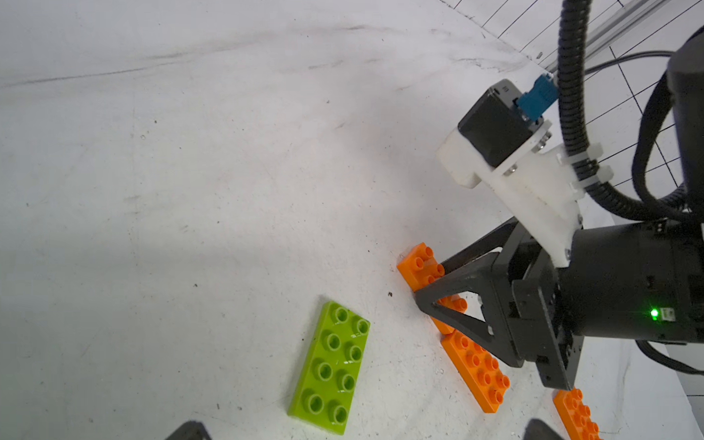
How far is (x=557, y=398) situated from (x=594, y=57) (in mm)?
680

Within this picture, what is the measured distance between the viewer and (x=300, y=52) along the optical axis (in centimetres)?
28.5

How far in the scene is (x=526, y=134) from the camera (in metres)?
0.165

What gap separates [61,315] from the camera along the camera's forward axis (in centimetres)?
13.4

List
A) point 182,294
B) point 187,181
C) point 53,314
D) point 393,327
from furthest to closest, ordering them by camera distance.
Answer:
point 393,327
point 187,181
point 182,294
point 53,314

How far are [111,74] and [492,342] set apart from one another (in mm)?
265

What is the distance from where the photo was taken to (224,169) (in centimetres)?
20.3

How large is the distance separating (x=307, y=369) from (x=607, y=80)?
0.805 metres

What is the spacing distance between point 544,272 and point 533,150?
5.8 cm

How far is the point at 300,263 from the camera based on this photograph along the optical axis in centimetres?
20.8

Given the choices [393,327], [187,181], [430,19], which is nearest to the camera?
[187,181]

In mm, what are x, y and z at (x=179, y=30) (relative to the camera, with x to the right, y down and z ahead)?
(-112, -114, 223)

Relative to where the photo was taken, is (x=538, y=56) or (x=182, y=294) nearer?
(x=182, y=294)

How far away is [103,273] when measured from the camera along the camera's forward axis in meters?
0.148

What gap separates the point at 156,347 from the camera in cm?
14.8

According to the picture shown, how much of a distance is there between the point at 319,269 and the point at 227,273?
2.31 inches

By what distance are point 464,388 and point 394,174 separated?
6.75 inches

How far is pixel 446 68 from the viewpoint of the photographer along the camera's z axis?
1.433ft

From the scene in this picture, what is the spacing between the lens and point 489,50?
21.80 inches

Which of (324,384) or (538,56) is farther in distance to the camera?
(538,56)

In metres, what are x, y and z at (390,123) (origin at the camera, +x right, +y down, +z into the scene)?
(0.036, -0.084, 0.321)

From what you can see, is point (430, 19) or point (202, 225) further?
point (430, 19)

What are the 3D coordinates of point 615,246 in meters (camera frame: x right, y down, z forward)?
(0.134, 0.013, 0.170)
